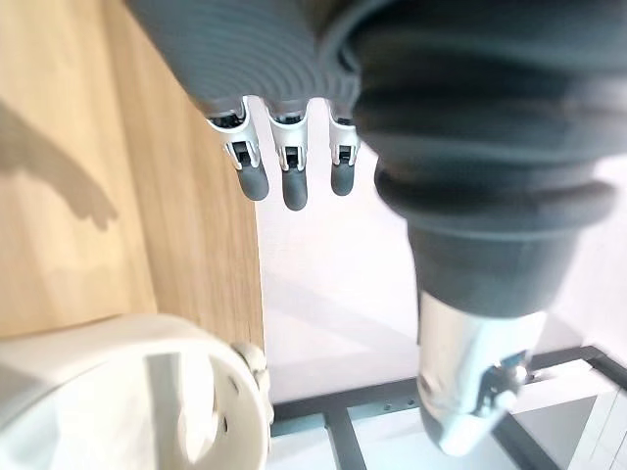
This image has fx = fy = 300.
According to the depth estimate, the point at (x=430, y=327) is 7cm from the camera.
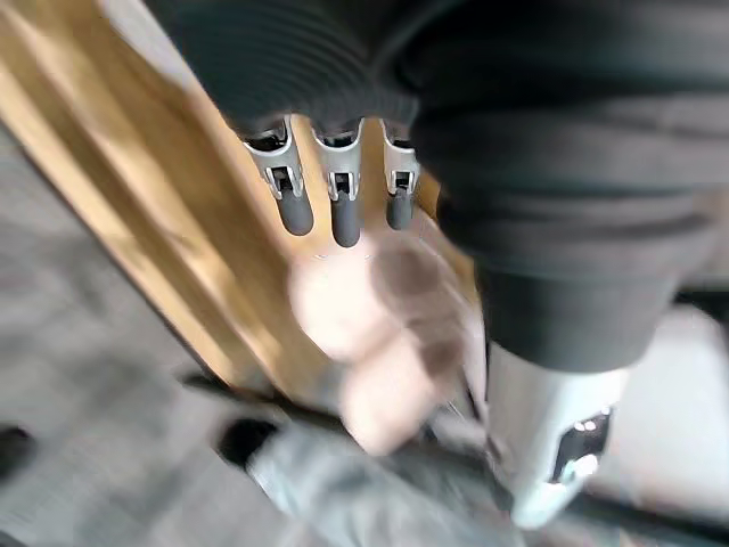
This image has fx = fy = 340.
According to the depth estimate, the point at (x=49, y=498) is 47cm from the camera.
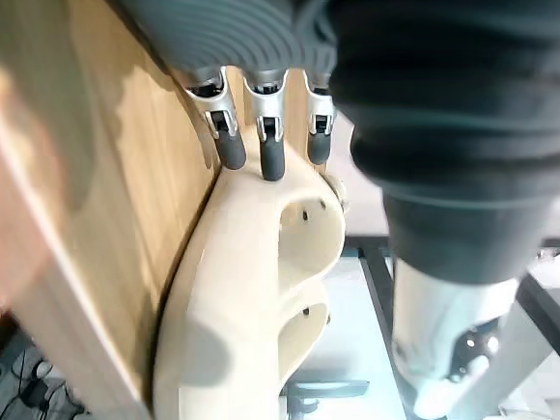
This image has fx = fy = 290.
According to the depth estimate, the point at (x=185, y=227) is 11cm from the camera.
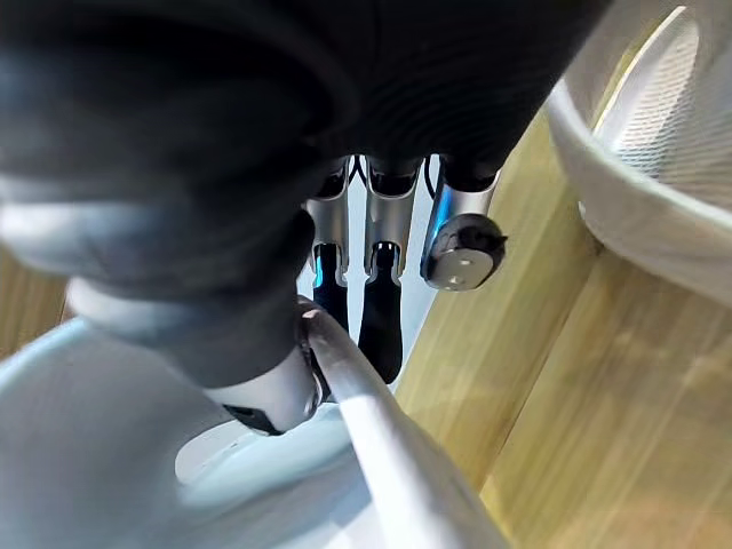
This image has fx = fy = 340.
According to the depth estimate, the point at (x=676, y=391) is 16cm from the camera.
